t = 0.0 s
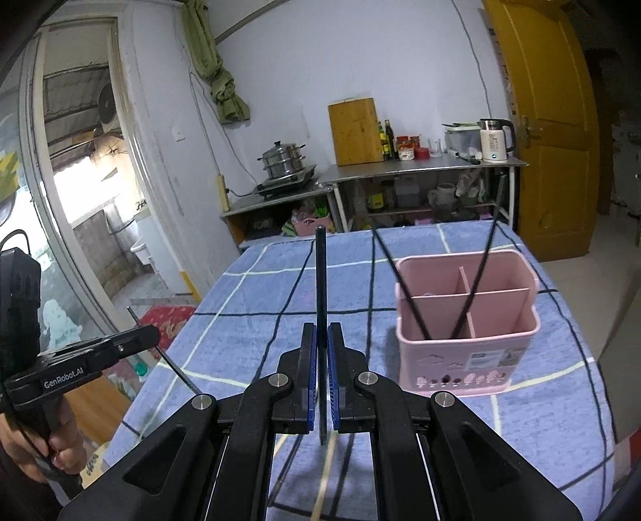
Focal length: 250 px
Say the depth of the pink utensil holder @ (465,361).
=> 19.7cm
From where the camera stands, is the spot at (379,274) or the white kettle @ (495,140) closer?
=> the spot at (379,274)
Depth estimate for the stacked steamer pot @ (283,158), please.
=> 134.0cm
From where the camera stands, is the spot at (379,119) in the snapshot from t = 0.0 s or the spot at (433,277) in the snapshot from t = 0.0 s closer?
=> the spot at (433,277) in the snapshot from t = 0.0 s
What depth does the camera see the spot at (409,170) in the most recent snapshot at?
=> 110.3cm
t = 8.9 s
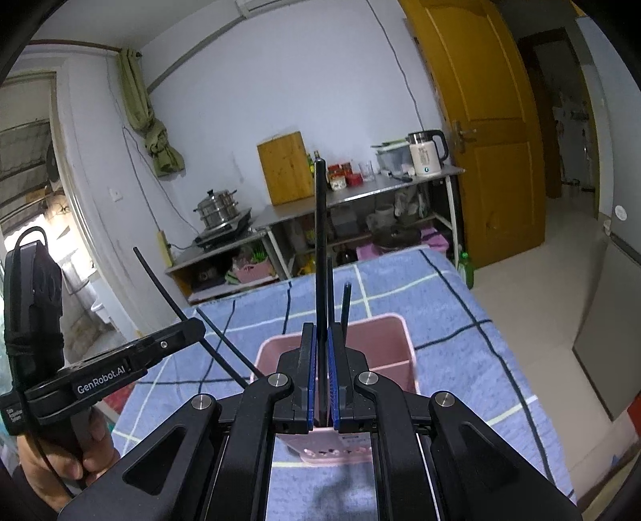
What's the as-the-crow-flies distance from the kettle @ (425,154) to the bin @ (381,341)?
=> 113.1cm
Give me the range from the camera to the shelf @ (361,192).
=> 121.1cm
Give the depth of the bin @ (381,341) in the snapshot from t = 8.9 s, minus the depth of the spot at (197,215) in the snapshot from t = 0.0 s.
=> -104.1cm
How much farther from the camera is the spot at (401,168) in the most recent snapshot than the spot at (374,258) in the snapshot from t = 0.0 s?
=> 76.8cm
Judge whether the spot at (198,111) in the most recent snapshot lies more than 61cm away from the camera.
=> yes
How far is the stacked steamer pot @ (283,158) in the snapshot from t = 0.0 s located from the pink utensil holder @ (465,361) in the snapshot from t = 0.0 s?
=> 140.6cm
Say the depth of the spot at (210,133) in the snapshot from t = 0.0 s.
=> 133.1cm
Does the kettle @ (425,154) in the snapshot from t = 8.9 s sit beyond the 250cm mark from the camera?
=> no
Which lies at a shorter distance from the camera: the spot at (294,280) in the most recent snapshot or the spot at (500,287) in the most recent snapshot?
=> the spot at (294,280) in the most recent snapshot
